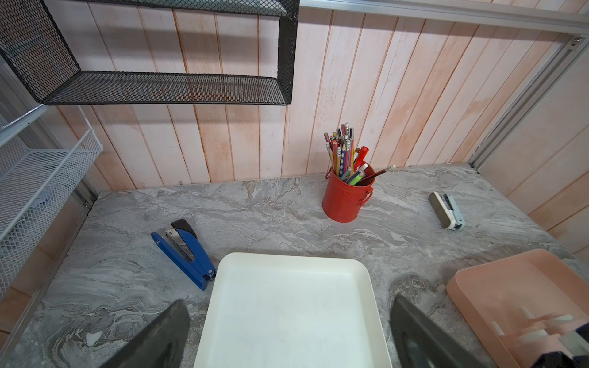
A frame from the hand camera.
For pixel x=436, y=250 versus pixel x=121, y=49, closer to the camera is pixel x=121, y=49.
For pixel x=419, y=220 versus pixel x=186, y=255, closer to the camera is pixel x=186, y=255.
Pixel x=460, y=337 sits 35cm from the camera.
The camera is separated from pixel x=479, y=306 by 38cm.
